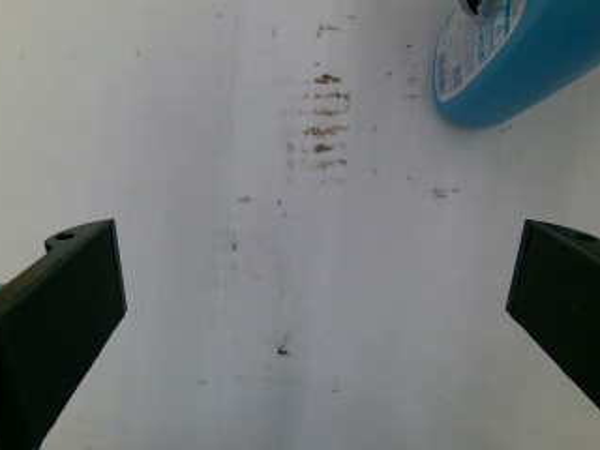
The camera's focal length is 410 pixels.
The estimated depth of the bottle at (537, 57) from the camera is 6 inches.
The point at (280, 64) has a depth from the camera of 11 inches.
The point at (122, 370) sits 11 inches from the camera.
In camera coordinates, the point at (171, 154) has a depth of 11 inches.
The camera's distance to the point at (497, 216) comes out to 10 inches.
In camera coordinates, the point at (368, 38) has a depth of 10 inches.
